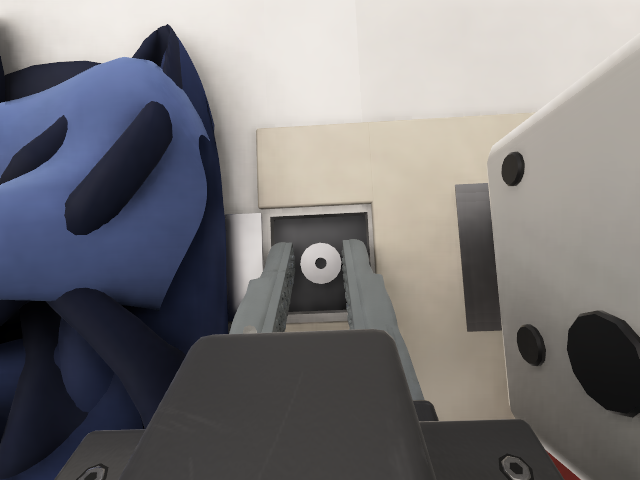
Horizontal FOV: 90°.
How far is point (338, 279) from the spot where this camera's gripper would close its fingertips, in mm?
17

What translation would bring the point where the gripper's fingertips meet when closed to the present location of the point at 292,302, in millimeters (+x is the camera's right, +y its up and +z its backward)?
(-14, -25, -4)

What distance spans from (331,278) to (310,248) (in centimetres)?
1.9

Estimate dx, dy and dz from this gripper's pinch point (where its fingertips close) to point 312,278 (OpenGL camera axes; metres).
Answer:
(-0.003, -0.011, 0.004)

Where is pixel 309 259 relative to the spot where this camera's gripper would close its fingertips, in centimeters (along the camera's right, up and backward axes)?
(-0.5, -0.2, 0.3)

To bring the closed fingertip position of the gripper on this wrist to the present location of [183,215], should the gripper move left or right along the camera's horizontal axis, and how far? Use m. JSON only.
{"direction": "left", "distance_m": 0.057}

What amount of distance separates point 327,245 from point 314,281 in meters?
0.019

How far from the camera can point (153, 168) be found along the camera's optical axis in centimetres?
12.2

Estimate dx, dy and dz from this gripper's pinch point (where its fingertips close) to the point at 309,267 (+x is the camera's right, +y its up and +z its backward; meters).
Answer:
(-0.004, -0.006, 0.004)

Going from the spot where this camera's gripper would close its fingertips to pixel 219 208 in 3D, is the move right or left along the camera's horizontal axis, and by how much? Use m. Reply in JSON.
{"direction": "left", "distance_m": 0.047}

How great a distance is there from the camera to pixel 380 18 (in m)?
0.174

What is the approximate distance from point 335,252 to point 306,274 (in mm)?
19

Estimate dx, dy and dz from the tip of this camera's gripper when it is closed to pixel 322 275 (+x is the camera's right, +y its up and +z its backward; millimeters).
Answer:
(2, -10, 4)

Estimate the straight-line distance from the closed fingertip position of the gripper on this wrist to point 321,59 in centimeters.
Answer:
10.5

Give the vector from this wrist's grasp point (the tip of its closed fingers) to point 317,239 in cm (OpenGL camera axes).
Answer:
(0.0, 0.8, -0.6)

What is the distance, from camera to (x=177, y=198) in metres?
0.133

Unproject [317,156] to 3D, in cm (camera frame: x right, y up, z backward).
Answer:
(-0.1, 4.3, -16.6)

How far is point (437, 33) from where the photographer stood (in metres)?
0.172

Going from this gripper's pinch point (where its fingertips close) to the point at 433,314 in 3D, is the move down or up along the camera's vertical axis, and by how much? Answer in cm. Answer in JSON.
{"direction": "down", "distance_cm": 2.8}

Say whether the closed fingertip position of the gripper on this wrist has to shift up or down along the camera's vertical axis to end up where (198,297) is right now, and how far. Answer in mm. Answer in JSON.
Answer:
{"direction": "down", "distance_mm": 19}
